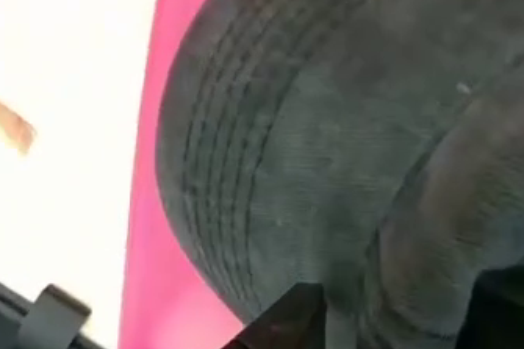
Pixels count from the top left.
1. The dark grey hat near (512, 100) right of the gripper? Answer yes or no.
Yes
